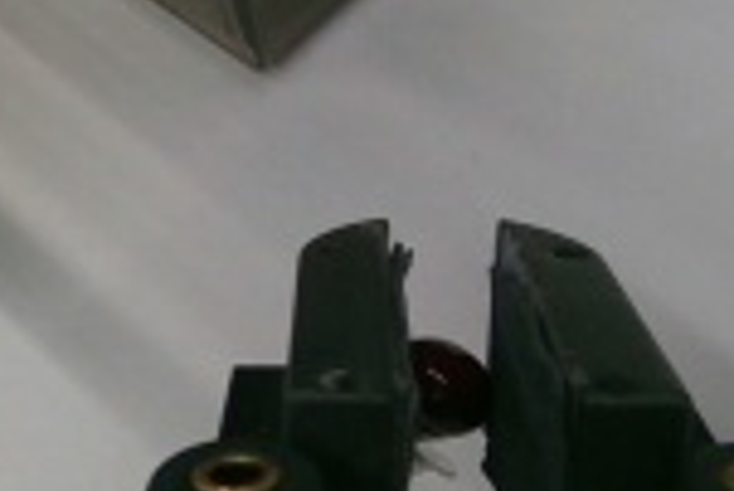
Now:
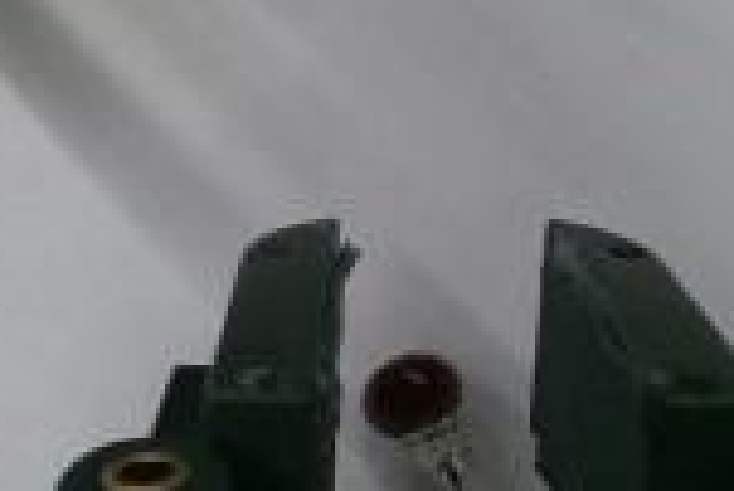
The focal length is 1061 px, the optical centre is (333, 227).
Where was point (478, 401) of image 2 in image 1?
hidden
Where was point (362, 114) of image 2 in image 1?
[247, 241]
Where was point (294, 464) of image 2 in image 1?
on the gripper
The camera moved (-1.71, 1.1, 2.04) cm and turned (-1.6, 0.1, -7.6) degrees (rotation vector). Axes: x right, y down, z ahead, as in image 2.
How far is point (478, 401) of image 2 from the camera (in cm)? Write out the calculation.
Match in image 1: hidden, so can't triangulate
Estimated depth ≈ 12.2 cm
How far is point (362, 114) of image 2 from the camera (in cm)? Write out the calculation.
Match in image 1: (247, 241)
Lens distortion: small
With the camera's turn undone = (247, 241) rotated by (1.6, -0.1, 7.6) degrees = (246, 200)
Disparity in x = 246 - 362 = -116 px
Pixels from centre = 246 - 333 = -87 px
Depth = (focal length × move right - pixels from centre × move ahead) / disparity = (1061 × (-1.71) - (-87) × 2.04) / (-116) = (-1814.31 - (-177.48)) / (-116) = -1636.83 / (-116) = 14.1 cm
